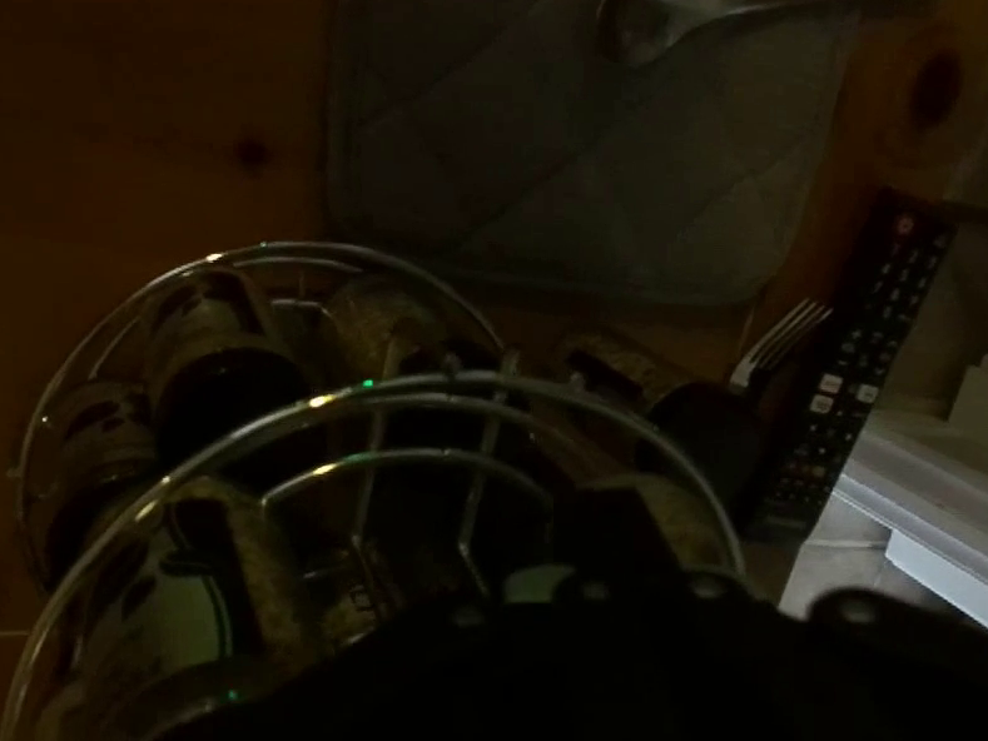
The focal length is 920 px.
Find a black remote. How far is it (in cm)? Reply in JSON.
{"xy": [903, 243], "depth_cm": 39.7}
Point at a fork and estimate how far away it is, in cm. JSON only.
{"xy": [792, 328], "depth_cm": 41.1}
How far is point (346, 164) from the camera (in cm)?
31.9
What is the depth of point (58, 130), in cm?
28.8
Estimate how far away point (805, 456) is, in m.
0.428
